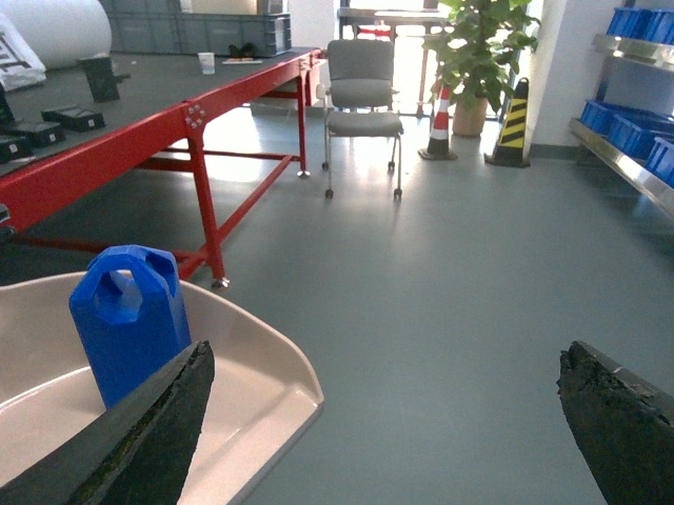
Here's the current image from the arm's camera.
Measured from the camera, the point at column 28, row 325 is 9.5 in away.
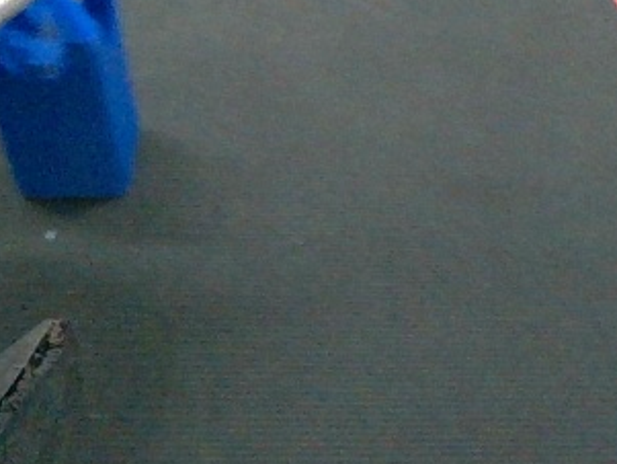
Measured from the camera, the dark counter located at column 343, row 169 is 14.3 in away.
